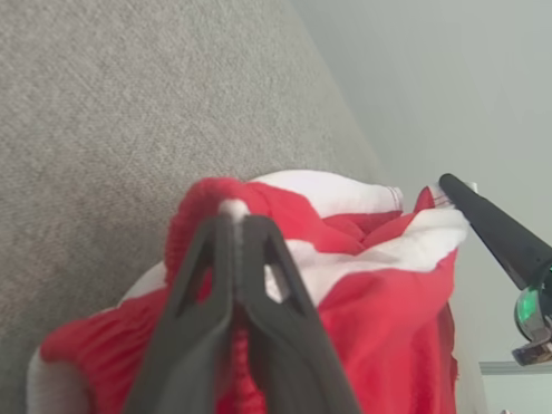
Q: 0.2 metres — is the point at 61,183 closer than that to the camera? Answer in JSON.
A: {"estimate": true}
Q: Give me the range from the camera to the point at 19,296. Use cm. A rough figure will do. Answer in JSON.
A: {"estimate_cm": 11}
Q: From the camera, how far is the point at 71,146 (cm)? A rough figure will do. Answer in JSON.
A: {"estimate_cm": 13}
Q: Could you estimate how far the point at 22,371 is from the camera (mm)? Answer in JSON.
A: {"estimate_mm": 110}
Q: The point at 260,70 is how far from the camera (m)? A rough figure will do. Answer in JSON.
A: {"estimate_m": 0.24}
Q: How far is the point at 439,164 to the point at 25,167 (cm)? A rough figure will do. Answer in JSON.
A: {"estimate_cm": 77}
